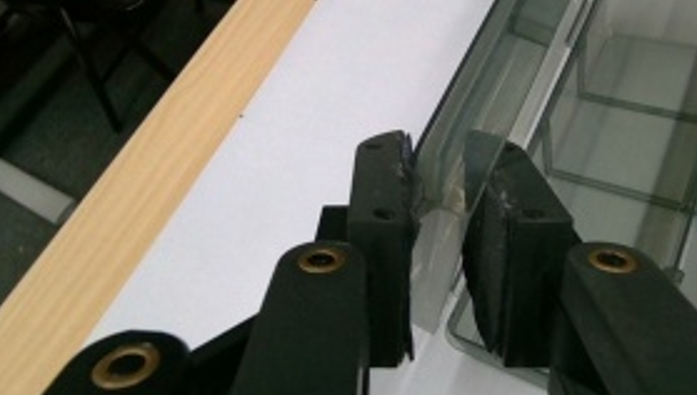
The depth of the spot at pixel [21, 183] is 1.383 metres.
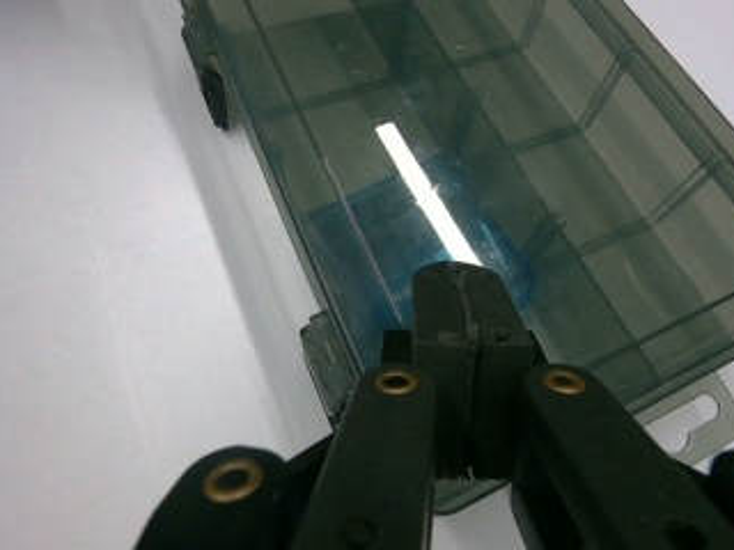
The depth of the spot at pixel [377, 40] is 0.209 metres.
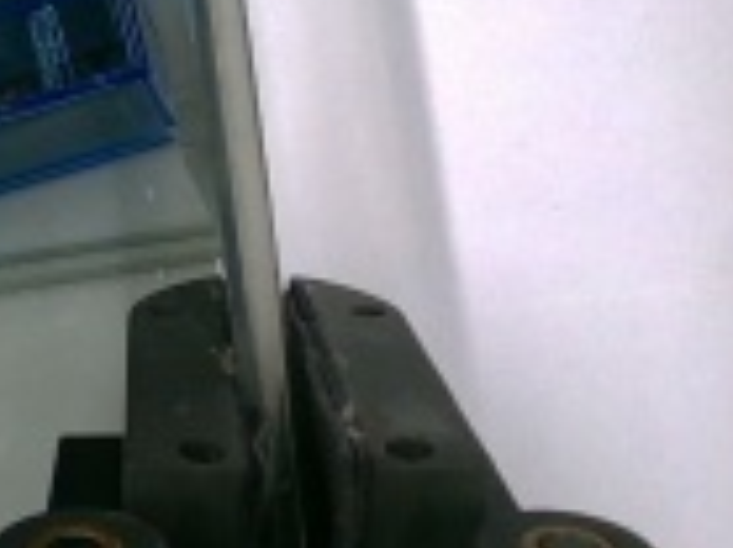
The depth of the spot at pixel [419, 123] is 0.126 metres.
